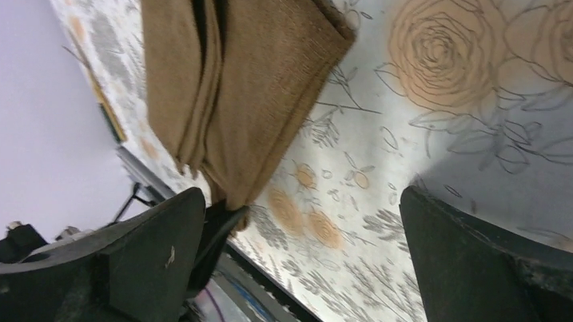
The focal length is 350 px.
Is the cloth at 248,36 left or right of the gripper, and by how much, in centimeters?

Best guess: 2.8 cm to the left.

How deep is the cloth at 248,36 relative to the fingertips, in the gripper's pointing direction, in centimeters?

Looks like 7.5 cm.

